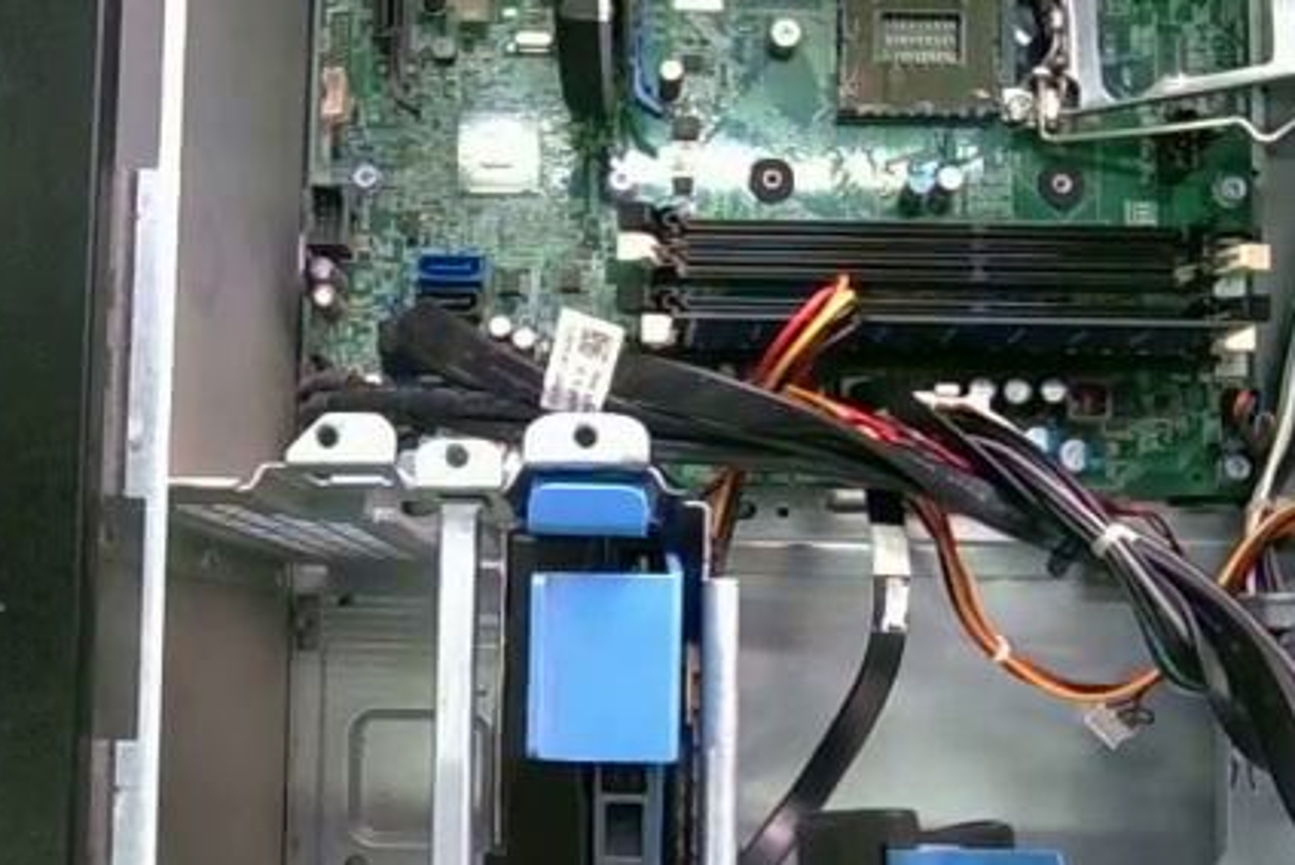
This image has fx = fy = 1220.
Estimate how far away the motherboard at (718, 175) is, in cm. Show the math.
Physical span ≈ 24.2 cm
Edge pixels: (313, 175), (1253, 175)
Span in pixels = 1253 - 313 = 940 px
Distance from the camera = focal length * physical span / span in pixels = 1220 * 24.2 / 940 = 31.4 cm
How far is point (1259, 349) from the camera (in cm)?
31.3
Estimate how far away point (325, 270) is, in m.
0.303
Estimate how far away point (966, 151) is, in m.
0.311
